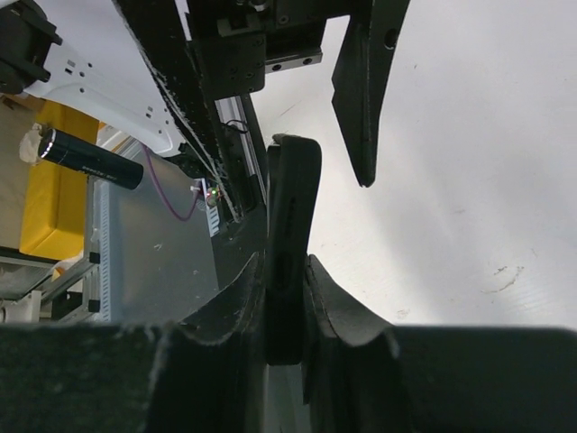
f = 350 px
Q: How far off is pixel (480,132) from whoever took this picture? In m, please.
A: 0.420
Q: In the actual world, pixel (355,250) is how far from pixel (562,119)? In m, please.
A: 0.272
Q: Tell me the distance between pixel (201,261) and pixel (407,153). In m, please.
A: 0.398
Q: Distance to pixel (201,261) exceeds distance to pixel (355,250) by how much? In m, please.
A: 0.168
